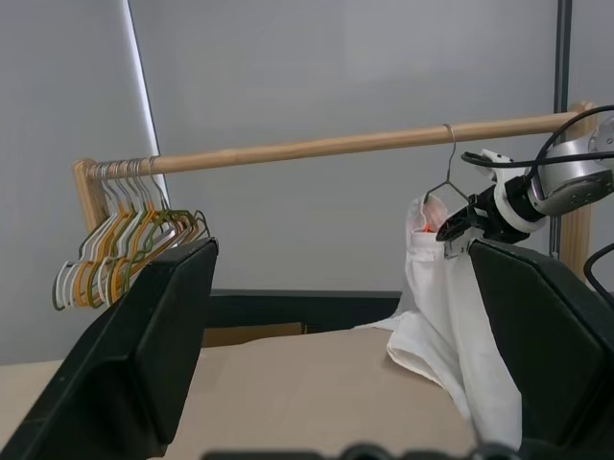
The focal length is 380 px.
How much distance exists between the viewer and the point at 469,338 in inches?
18.14

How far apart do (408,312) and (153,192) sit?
0.46 m

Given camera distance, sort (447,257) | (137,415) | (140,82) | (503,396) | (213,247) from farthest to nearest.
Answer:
(140,82), (447,257), (503,396), (213,247), (137,415)

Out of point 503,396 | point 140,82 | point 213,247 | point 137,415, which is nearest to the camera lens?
point 137,415

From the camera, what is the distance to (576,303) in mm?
67

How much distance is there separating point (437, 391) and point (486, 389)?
0.213ft

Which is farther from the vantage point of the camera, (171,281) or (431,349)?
(431,349)

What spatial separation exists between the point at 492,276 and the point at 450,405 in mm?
431

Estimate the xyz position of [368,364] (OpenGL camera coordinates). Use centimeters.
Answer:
(9.4, -19.7, -55.0)

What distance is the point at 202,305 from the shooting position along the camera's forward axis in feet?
0.29

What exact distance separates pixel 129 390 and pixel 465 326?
0.47m

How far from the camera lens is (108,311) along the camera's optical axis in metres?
0.07

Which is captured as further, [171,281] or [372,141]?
[372,141]

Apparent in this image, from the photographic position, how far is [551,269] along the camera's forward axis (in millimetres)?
76

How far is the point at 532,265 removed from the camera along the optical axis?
7.8 cm

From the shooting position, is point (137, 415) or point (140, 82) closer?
point (137, 415)

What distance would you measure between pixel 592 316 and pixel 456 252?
47.2 cm

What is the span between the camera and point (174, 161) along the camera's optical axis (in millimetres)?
596

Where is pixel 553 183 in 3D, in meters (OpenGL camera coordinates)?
(0.242, 0.045, -0.365)

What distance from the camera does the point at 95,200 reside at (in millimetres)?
611

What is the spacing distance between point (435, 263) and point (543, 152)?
214mm

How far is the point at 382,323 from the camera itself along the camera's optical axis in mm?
650

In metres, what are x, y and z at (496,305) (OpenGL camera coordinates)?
(0.047, -0.018, -0.091)
